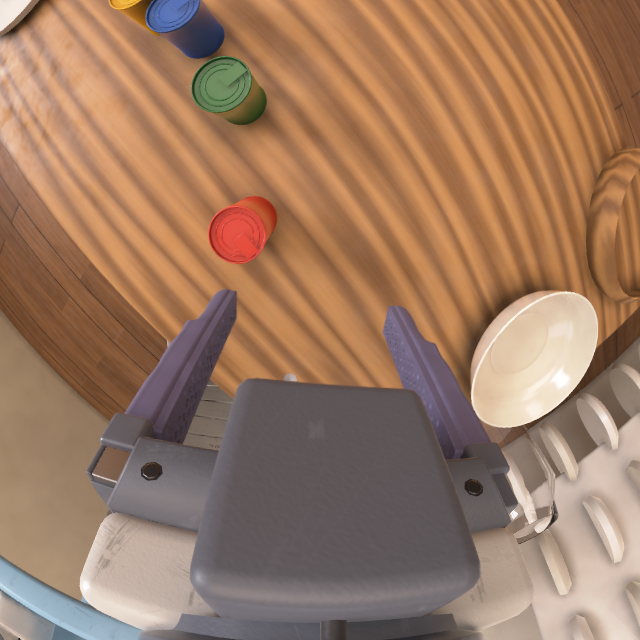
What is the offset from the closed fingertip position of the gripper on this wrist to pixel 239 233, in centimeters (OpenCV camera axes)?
(-7.3, -7.8, 11.9)

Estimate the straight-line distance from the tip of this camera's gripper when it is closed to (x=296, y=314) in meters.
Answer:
0.27

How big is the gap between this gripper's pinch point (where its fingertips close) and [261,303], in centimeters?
27.1

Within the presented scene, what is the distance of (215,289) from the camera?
0.42m

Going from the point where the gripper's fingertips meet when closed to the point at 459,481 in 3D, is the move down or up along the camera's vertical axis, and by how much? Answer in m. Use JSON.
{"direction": "down", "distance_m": 0.040}

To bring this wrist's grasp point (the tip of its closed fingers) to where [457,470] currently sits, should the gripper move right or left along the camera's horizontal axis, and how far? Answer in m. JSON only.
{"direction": "right", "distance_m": 0.035}

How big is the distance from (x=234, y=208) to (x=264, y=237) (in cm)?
4.0

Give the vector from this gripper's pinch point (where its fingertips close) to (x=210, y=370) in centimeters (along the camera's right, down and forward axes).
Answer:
(-3.9, 2.5, -5.0)

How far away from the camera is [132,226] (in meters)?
0.37

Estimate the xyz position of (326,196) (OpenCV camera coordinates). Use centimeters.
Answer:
(0.8, -15.0, 36.3)

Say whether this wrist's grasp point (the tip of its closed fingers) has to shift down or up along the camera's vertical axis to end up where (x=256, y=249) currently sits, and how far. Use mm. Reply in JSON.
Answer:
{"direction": "up", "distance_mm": 63}

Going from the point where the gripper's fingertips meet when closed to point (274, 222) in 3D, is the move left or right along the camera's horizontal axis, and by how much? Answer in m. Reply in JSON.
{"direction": "left", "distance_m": 0.049}

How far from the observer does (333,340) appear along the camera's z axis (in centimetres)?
45.8

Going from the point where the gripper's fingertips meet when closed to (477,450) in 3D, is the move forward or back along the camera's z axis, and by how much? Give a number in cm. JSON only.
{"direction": "back", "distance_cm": 9.2}

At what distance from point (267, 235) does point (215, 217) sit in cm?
5.5

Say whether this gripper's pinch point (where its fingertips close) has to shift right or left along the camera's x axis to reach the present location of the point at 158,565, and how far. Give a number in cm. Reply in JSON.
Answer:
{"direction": "left", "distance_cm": 2.1}

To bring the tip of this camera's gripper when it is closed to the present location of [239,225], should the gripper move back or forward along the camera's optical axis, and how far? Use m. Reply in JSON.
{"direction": "forward", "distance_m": 0.115}

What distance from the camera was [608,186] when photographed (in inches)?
12.20

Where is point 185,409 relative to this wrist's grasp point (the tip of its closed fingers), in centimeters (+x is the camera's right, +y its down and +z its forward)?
(-3.9, 3.3, -7.6)

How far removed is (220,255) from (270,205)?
10.3 cm
